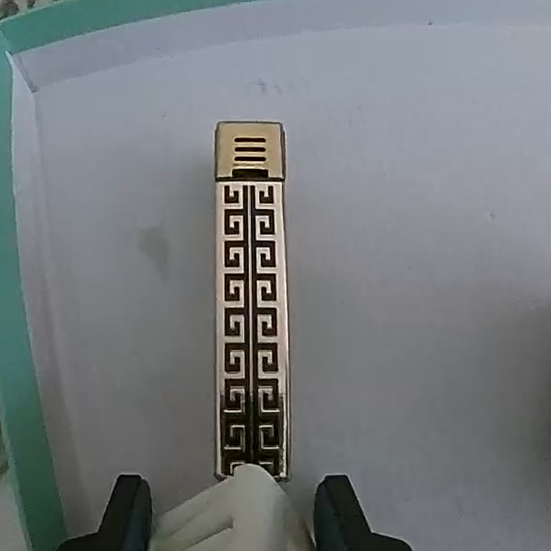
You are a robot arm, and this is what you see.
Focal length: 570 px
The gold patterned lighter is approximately 14 mm in width.
